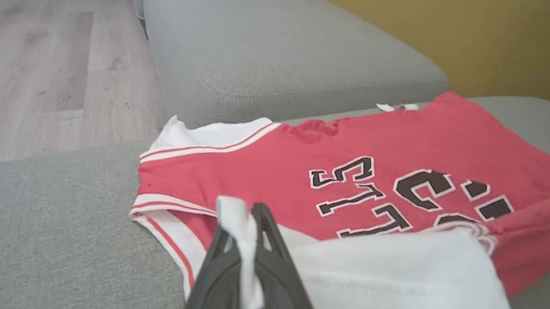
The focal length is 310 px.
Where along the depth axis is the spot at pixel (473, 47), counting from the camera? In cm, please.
70.0 cm

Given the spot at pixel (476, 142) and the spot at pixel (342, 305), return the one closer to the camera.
the spot at pixel (342, 305)

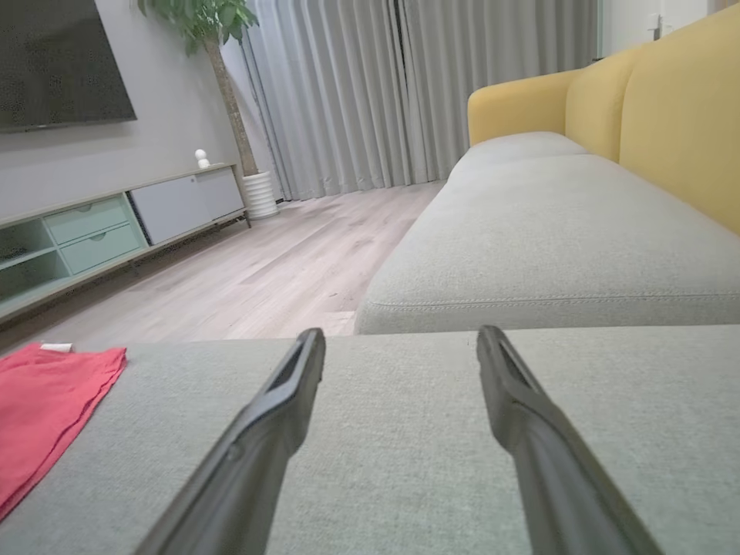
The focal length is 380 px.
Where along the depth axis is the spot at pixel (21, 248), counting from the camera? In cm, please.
179.7 cm

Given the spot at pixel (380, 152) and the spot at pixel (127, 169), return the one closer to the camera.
the spot at pixel (127, 169)

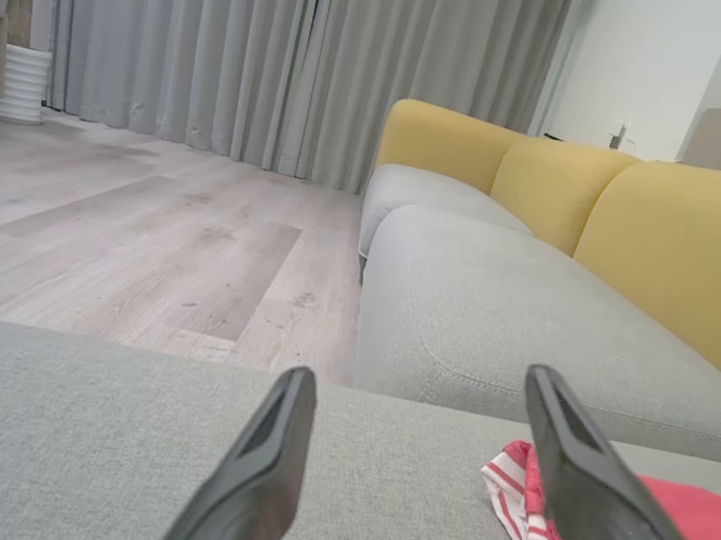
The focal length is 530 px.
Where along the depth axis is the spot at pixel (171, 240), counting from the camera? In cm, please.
177.9 cm

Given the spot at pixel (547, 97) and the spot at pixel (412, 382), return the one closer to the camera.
the spot at pixel (412, 382)

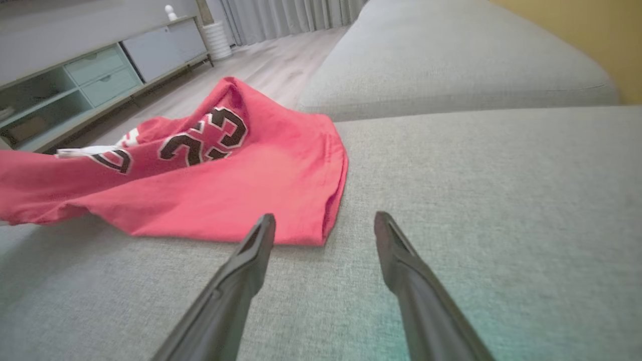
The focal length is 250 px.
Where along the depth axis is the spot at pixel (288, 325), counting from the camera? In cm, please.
12.5 cm

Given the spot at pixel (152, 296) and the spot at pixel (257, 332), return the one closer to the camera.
the spot at pixel (257, 332)

